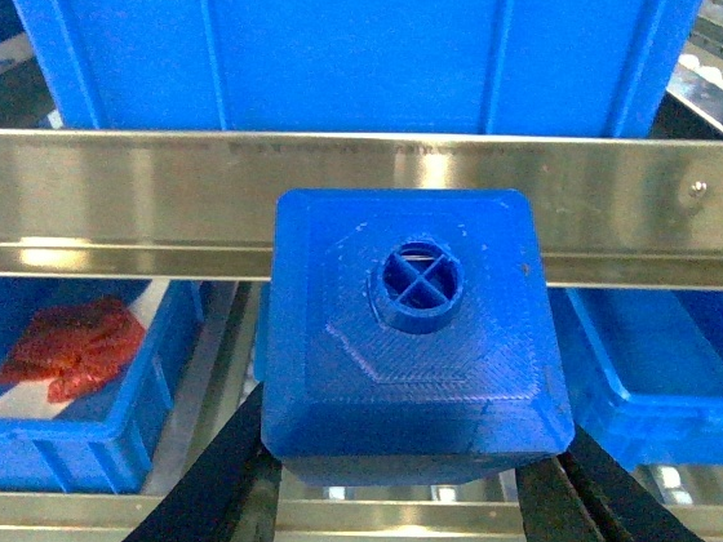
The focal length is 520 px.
Which one's nearer, the surface at 89,436 or the surface at 218,493? Answer in JSON.

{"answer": "surface at 218,493"}

Which one's nearer, the surface at 141,378 or the surface at 129,78? Answer in JSON.

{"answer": "surface at 129,78"}

Which one's nearer, the surface at 393,30 or the surface at 34,413? Answer in JSON.

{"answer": "surface at 393,30"}

